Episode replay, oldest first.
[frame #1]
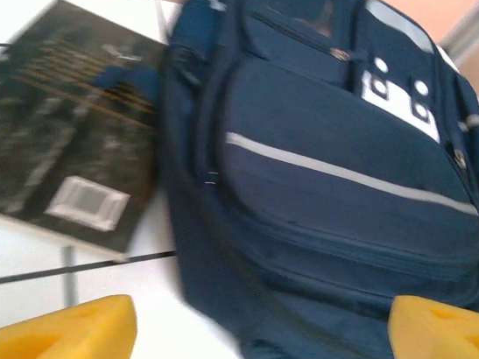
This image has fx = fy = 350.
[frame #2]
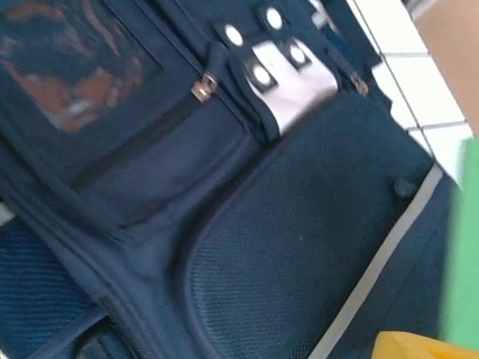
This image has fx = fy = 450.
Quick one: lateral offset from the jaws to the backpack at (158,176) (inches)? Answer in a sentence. The TCP must translate sideways to align with the backpack at (158,176), by 0.5 inches left.
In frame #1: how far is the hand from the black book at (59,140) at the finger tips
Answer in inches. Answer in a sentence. Measured from the fingertips, the black book at (59,140) is 8.4 inches away.
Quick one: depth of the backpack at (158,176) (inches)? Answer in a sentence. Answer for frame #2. The z-distance from the camera to the backpack at (158,176) is 9.4 inches.
